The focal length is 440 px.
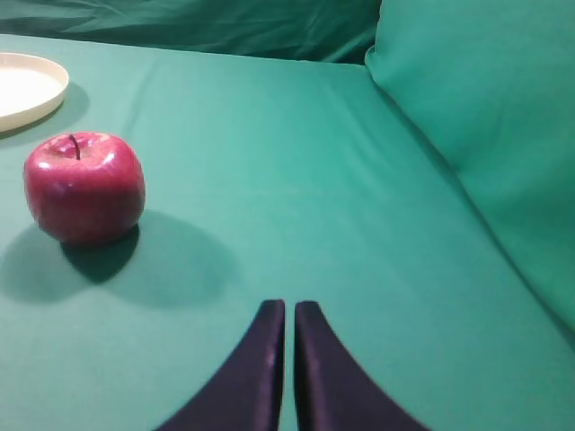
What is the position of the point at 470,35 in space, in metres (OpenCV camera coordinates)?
(0.169, -0.159, 0.411)

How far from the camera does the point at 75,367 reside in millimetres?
246

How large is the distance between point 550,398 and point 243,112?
0.393m

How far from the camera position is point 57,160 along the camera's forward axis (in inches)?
11.02

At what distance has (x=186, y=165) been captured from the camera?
0.415 m

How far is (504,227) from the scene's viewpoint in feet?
1.186

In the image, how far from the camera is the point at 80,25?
699 millimetres

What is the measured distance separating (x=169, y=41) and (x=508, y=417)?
68.8 cm

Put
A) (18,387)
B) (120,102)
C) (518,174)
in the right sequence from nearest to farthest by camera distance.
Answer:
1. (18,387)
2. (518,174)
3. (120,102)

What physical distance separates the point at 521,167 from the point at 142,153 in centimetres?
33.0

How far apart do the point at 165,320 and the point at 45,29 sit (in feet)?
2.051

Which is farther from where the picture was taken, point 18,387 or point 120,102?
point 120,102

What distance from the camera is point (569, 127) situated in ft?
1.017

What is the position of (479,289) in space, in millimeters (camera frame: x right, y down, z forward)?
(140, 59, 325)

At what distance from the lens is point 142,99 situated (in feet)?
1.689

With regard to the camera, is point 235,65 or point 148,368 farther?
point 235,65

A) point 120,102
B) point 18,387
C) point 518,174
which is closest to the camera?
point 18,387

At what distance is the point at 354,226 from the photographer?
368mm

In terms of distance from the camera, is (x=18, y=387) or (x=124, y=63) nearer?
(x=18, y=387)

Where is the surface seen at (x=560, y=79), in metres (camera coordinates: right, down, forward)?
(0.192, -0.091, 0.314)

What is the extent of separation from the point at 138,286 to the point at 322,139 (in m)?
0.264

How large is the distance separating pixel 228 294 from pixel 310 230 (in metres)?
0.094

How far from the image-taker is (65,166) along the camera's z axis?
0.908 ft
